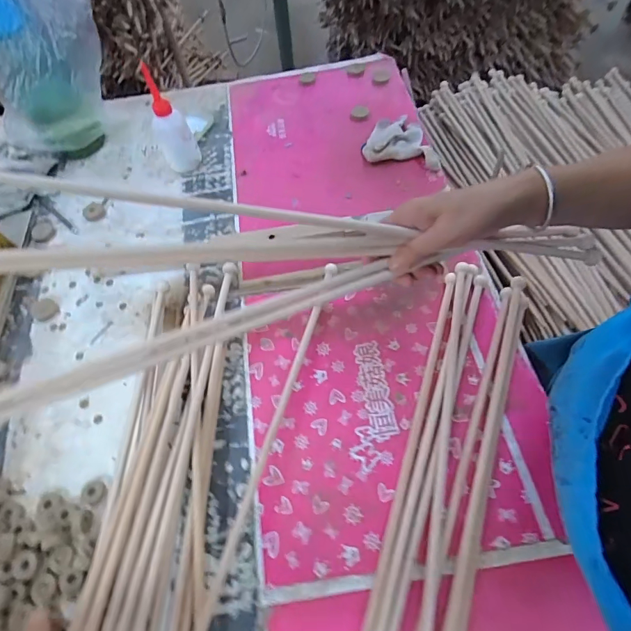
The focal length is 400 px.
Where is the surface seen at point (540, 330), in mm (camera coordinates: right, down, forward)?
(390, 25, 698)

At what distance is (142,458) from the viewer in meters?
0.47

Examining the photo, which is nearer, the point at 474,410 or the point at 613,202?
the point at 613,202

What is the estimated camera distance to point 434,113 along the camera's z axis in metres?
0.99

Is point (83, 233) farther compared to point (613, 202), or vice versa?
point (83, 233)

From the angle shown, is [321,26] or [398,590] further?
[321,26]

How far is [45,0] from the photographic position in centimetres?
55.6

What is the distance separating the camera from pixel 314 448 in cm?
47.3

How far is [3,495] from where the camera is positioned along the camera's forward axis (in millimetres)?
461

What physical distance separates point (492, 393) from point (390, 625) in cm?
26.3

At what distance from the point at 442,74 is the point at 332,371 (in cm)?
150.7

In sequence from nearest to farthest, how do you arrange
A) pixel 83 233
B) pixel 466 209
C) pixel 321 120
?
1. pixel 466 209
2. pixel 83 233
3. pixel 321 120

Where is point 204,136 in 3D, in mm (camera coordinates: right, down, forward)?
(-210, -340, 764)

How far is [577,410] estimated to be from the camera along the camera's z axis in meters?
0.31

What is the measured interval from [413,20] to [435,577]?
1.62 m

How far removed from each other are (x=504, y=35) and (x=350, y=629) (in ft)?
5.76

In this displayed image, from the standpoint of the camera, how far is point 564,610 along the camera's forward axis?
0.38 metres

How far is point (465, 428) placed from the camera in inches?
18.39

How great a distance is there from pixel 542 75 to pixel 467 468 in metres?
1.69

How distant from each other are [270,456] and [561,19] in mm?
1760

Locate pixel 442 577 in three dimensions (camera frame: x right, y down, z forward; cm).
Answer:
(12.6, 25.8, 39.7)

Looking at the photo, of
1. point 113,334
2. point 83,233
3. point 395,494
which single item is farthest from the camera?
point 83,233

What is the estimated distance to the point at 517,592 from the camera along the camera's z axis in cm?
38.9
